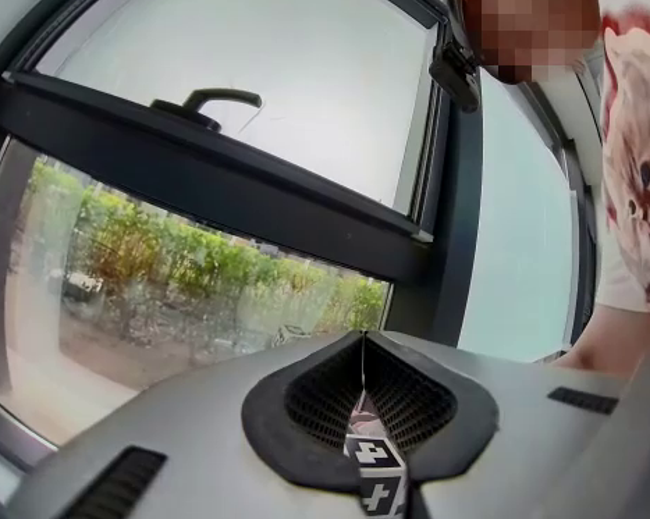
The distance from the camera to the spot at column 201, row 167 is 8 inches.
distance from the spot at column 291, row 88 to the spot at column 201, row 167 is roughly 8 inches
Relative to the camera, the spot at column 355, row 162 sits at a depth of 12 inches.
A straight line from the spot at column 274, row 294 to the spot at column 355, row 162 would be 9 inches long.
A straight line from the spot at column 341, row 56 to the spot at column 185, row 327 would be 21 inches long.
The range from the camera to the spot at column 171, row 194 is 8 inches.
